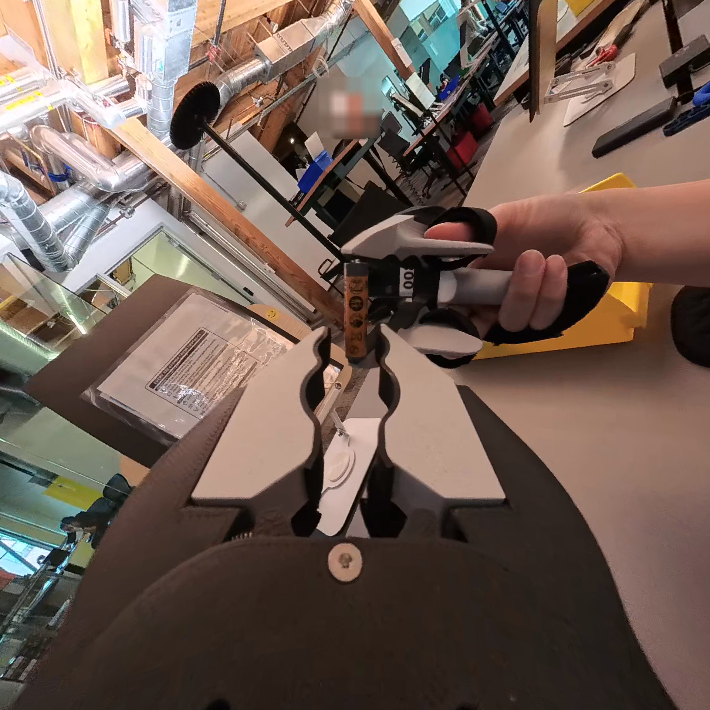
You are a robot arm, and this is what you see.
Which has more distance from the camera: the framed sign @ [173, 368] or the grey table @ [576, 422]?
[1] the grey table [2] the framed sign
[2]
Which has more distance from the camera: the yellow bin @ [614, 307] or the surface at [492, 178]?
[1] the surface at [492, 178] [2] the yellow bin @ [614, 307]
[1]
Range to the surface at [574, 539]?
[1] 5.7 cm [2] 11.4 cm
[1]
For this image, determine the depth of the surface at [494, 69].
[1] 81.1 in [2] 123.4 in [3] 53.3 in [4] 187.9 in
[4]
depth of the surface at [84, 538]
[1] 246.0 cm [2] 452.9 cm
[2]
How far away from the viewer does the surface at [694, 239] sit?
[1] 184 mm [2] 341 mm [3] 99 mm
[1]
